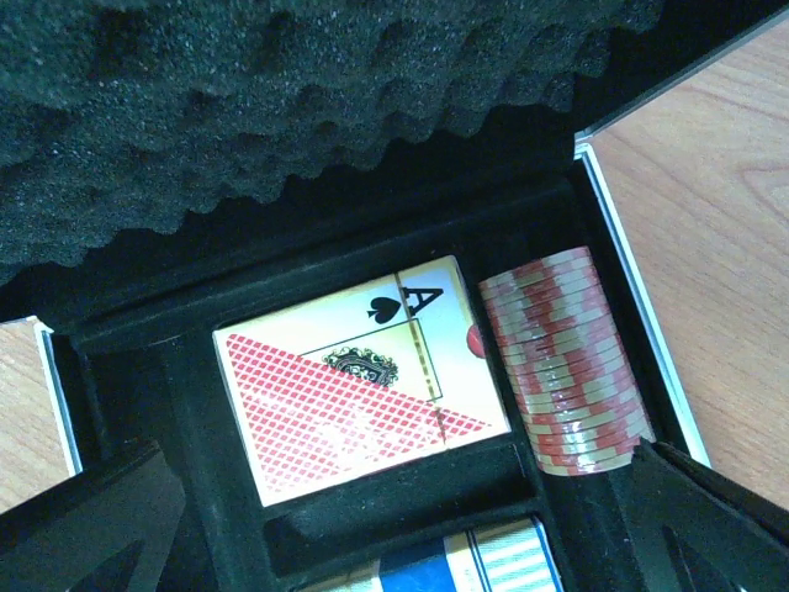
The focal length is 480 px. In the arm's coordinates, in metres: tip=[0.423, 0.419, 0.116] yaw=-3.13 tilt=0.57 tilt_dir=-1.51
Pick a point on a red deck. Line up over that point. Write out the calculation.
Red deck: pixel (358, 382)
Where the gripper would land: (408, 418)
Offset right in the picture ≈ -0.017 m
Offset up in the picture ≈ 0.012 m
Picture right, in the arm's axes = (cos(yaw), sin(yaw)) = (cos(-3.13), sin(-3.13)) = (-1.000, -0.012)
Picture up, in the arm's axes = (-sin(yaw), cos(yaw)) = (0.012, -1.000)
Move = offset right × picture right + offset up × picture up = -0.017 × (-1.000, -0.012) + 0.012 × (0.012, -1.000) = (0.017, -0.012) m
Goal = tip + move = (0.423, 0.419) + (0.017, -0.012) = (0.440, 0.407) m
Distance to move = √(0.017² + (-0.012)²) = 0.021 m
Already lined up (within 0.02 m)? 0.021 ≥ 0.02, so no
